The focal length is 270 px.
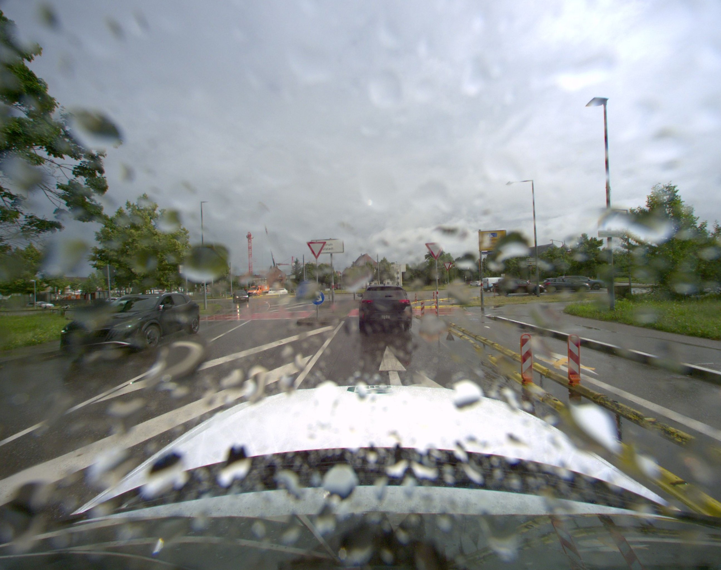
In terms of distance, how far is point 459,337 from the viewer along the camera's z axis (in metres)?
7.49

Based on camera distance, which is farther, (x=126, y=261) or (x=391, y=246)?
(x=126, y=261)

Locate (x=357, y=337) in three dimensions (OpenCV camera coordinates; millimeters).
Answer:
(-243, 1654, 8423)

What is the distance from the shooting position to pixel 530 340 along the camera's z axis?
13.0 ft

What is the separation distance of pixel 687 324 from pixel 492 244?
9.08 m

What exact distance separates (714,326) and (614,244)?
11.0m

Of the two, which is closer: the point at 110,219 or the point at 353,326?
the point at 353,326

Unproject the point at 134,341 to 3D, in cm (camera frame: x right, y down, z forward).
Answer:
(-644, 161, 753)

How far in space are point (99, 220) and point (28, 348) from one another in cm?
776

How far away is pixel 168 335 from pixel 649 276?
21150mm

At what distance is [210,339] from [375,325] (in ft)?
17.3

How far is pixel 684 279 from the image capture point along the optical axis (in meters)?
12.6

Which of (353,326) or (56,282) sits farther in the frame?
(56,282)

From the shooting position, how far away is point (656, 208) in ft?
46.8

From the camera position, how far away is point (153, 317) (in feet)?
26.3

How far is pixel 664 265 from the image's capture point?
12814 mm

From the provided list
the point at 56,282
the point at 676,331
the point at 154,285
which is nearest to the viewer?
the point at 676,331

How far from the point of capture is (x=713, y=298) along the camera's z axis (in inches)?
482

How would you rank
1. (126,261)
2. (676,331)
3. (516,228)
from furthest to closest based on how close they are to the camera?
(126,261) > (516,228) > (676,331)

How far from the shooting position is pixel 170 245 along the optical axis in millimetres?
26426

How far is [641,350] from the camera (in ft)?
17.8

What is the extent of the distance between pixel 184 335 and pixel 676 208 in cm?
2296

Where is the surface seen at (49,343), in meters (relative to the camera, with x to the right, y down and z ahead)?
(-10.94, 2.06, 9.34)
